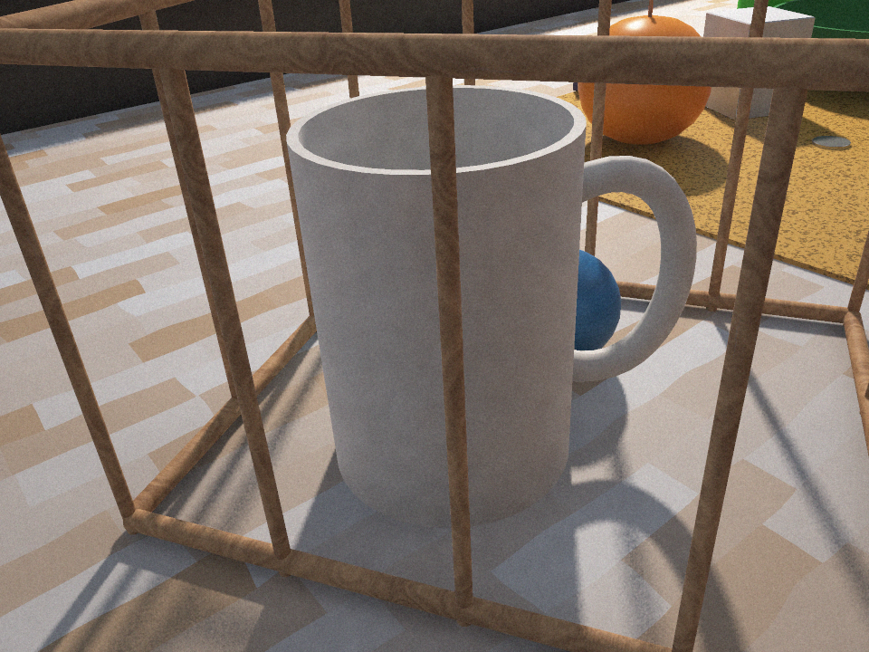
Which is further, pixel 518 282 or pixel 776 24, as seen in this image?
pixel 776 24

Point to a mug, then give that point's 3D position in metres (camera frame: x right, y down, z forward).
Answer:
(501, 289), at (0.016, -0.009, 0.177)

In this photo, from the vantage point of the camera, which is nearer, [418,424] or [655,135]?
[418,424]

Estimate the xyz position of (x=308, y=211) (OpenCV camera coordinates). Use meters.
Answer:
(-0.031, -0.028, 0.182)

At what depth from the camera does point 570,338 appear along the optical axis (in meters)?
0.207

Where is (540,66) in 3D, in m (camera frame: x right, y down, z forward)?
(0.016, -0.038, 0.109)

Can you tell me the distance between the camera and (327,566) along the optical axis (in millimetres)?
196

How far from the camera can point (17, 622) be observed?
0.195m

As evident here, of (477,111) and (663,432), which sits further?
(663,432)

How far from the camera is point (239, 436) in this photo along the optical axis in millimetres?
255

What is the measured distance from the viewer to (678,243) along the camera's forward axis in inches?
8.35

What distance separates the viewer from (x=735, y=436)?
13.2 cm

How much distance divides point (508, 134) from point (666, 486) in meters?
0.116

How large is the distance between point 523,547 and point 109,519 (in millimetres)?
124

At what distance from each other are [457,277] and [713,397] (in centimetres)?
15.8

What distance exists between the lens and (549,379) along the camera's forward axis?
201 mm

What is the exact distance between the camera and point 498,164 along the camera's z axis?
16.2 centimetres

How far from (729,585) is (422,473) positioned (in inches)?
3.34
